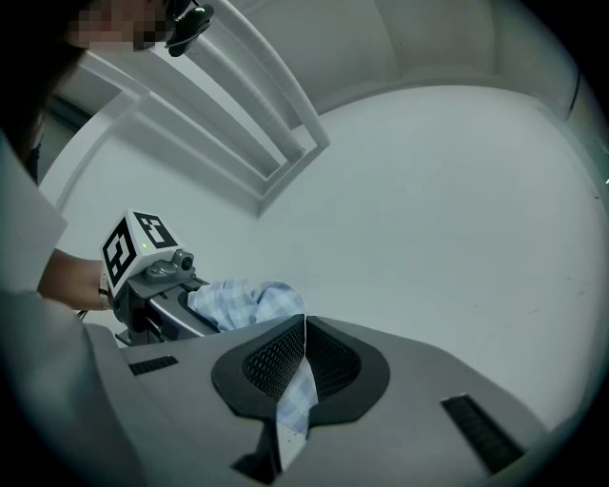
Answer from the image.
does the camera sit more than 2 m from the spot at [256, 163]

no

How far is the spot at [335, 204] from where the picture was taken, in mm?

Close to 640 mm.

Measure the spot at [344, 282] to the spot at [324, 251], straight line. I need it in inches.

Somewhere around 6.1 in.

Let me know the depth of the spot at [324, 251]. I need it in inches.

Approximately 23.5 in.

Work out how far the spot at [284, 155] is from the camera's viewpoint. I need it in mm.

I'd say 893 mm.

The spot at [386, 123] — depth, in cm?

Estimated at 63.3 cm.

